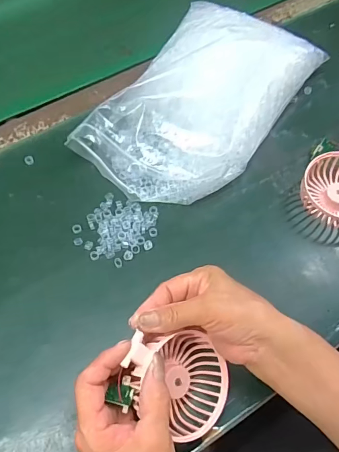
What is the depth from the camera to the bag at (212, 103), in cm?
47.2
